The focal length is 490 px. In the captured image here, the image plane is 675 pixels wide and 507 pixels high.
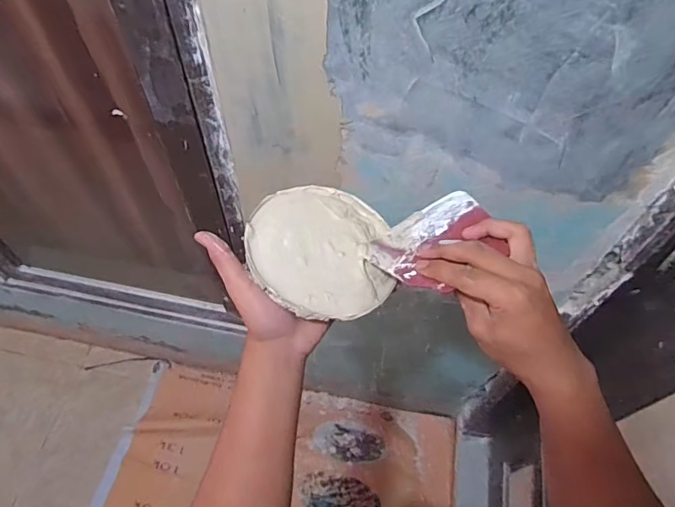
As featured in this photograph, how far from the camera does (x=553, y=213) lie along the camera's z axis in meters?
0.689

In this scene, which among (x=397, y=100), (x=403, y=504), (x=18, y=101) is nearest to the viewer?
(x=397, y=100)

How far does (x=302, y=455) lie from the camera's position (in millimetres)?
1448

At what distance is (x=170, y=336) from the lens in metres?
1.406

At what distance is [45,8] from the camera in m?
0.827

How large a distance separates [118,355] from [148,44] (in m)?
1.244

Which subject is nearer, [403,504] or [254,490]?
[254,490]

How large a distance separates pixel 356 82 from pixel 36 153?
40.28 inches

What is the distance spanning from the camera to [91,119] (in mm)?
1031

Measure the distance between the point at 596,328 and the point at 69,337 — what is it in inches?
60.71

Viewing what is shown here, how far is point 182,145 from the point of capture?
0.741m

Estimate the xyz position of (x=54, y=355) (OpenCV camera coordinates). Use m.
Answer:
(-0.942, 0.338, 1.589)

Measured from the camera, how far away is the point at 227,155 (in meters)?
0.722

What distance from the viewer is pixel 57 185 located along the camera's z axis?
1305 mm

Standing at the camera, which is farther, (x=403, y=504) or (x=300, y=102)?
(x=403, y=504)

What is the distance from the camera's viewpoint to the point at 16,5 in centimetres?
79.6

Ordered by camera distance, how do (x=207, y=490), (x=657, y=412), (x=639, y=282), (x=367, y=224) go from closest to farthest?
(x=207, y=490) < (x=367, y=224) < (x=657, y=412) < (x=639, y=282)

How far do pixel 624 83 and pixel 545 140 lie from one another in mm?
100

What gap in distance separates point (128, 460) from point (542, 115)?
1398 millimetres

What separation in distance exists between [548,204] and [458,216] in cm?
26.9

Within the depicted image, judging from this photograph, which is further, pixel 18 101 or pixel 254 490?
pixel 18 101

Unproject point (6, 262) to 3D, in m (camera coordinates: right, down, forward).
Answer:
(-0.850, 0.023, 1.223)

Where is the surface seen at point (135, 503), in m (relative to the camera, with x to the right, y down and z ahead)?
(-0.568, 0.700, 1.349)
